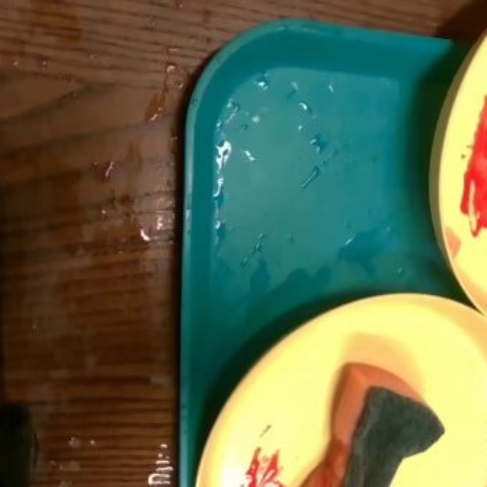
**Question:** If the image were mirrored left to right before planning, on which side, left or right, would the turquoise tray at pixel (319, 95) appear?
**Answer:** Left

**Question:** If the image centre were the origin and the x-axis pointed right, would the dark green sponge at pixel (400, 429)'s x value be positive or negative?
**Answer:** Positive

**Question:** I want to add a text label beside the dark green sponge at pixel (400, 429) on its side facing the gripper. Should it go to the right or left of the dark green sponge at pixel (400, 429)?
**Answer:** Left

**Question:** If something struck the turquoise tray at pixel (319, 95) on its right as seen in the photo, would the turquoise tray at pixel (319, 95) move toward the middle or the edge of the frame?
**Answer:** The middle

